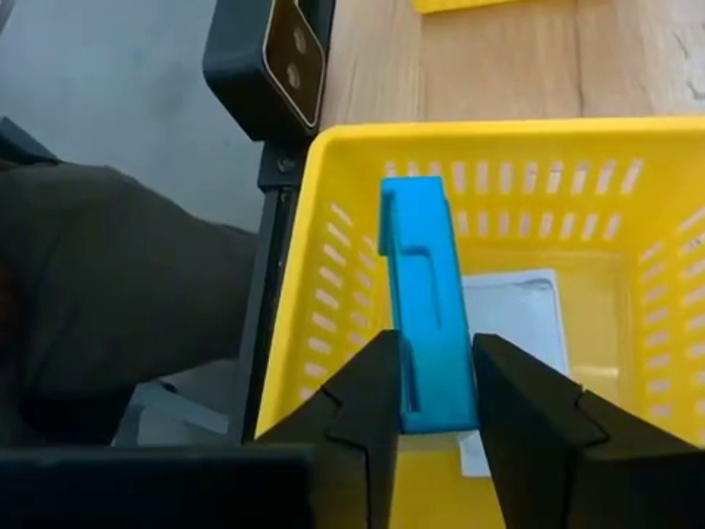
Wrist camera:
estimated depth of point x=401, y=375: 9 centimetres
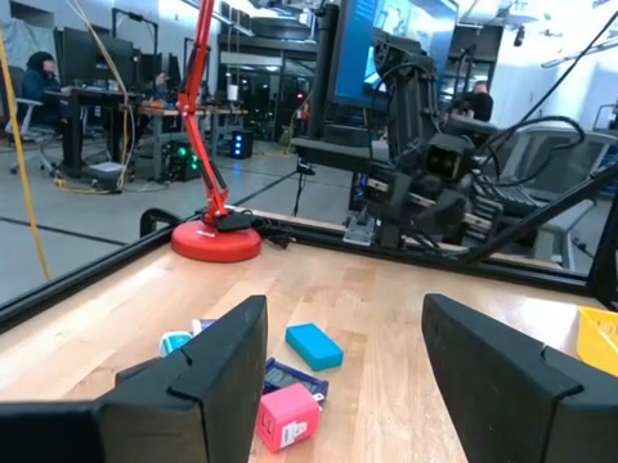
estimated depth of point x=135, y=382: 6 centimetres
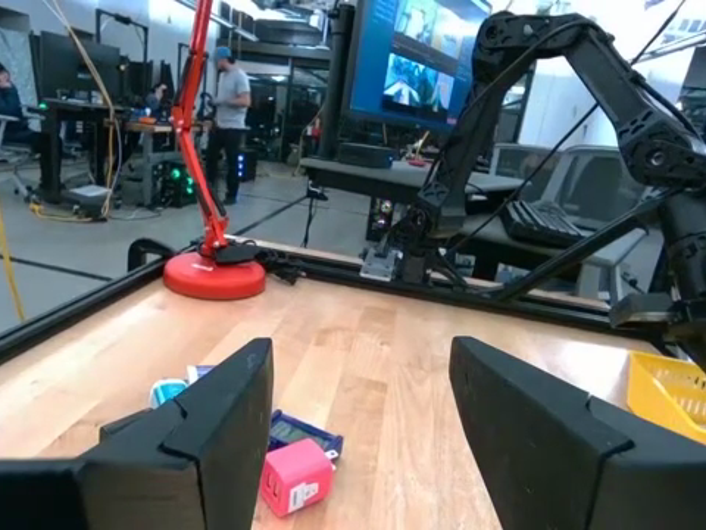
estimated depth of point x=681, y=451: 6 centimetres
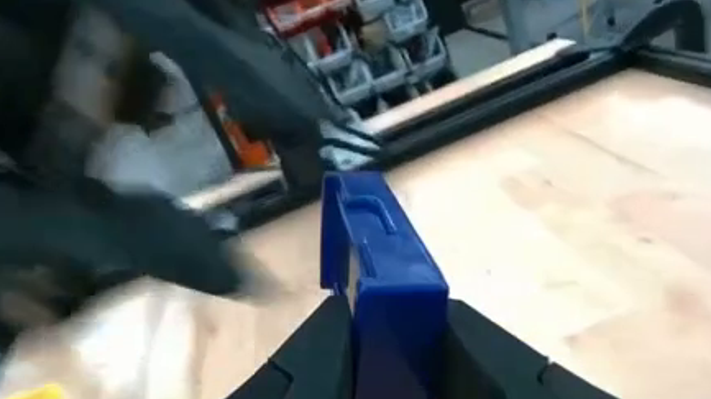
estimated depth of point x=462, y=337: 8 centimetres
